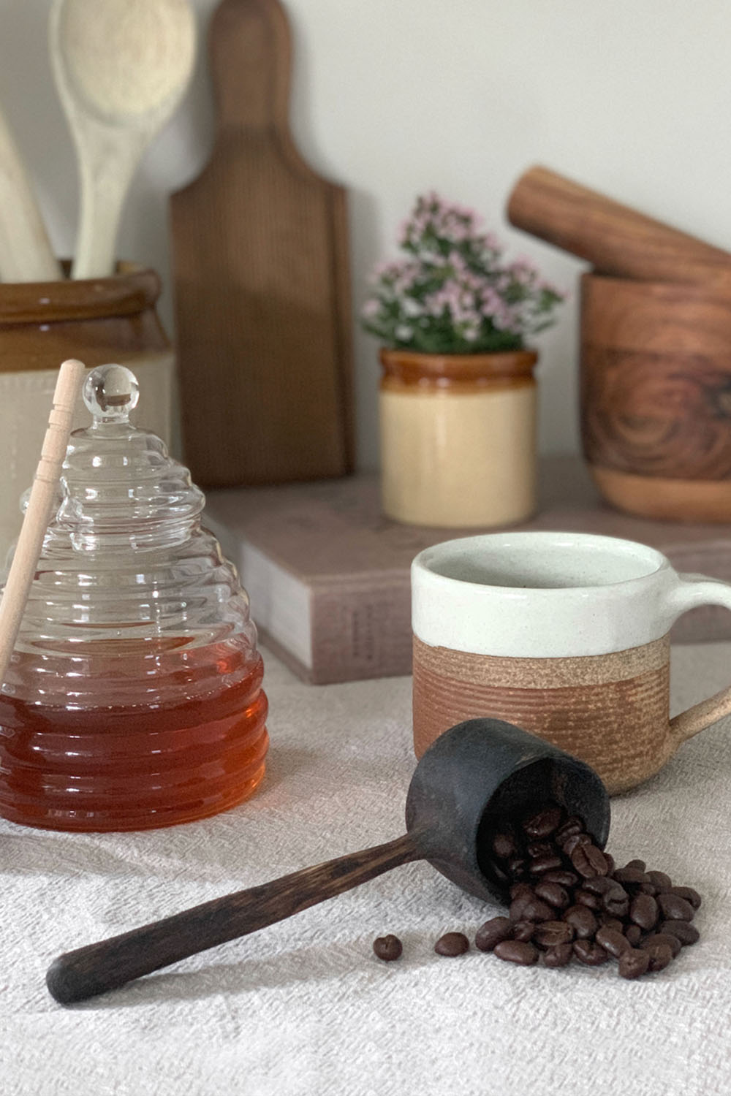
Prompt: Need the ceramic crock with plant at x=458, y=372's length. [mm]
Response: It measures roughly 144 mm.

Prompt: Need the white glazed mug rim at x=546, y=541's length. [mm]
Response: It measures roughly 91 mm.

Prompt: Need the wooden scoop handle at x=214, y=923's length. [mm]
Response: It measures roughly 114 mm.

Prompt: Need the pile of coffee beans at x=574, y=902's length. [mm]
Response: It measures roughly 94 mm.

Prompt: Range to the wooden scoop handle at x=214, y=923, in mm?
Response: The wooden scoop handle at x=214, y=923 sits about 618 mm away.

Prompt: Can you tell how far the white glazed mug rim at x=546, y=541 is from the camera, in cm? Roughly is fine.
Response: Estimated at 77 cm.

